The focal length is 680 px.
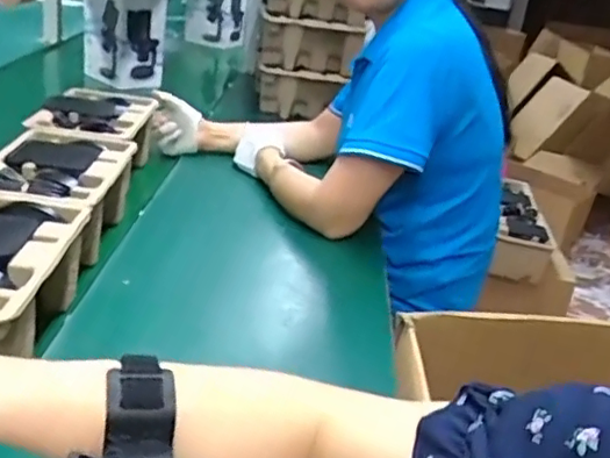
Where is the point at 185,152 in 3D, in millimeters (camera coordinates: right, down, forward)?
(-216, -137, 1227)

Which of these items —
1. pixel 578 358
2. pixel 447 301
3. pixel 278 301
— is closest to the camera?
pixel 578 358

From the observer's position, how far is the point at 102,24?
1.665 m

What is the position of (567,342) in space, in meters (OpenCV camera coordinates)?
(0.288, 0.124, 0.751)

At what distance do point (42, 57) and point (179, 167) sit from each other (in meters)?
0.961

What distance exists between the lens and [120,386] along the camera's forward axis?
35.5 cm

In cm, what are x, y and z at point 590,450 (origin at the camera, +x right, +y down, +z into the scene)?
(10.5, 8.1, 25.2)

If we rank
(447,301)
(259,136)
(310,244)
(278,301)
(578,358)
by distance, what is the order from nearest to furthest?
(578,358)
(278,301)
(310,244)
(447,301)
(259,136)

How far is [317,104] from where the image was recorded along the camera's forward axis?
1.606 metres

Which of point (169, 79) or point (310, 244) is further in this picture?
point (169, 79)

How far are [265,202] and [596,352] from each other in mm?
530

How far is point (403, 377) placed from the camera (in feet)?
2.449

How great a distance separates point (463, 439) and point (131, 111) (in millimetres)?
921

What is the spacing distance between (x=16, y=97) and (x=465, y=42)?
1393 millimetres

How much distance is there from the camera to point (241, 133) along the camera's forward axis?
1.236 metres

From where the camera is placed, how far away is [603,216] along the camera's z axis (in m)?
2.651

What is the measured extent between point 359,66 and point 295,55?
1.655 feet

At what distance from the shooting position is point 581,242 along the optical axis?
8.689ft

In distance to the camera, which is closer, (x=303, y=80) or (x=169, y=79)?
(x=303, y=80)

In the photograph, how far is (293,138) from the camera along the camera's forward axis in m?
1.236

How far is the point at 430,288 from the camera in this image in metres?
1.048

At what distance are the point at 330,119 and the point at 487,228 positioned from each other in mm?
336

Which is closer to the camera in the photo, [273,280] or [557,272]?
[273,280]
